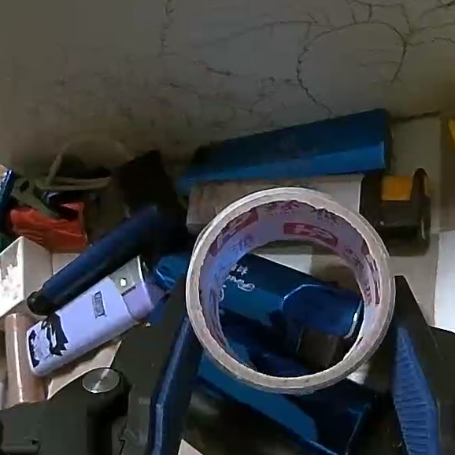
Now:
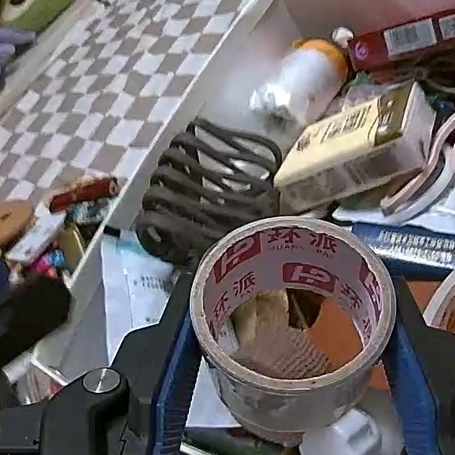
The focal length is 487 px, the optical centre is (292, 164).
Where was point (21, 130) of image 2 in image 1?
out of view
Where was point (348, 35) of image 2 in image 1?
out of view
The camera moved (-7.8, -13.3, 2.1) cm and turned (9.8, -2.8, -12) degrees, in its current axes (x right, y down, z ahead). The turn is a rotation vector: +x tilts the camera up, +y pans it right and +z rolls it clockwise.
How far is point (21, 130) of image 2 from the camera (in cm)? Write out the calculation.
Match in image 1: out of view, so can't triangulate
Depth ≈ 61.4 cm
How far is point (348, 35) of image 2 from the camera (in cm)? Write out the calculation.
Match in image 1: out of view, so can't triangulate
Depth ≈ 36.4 cm
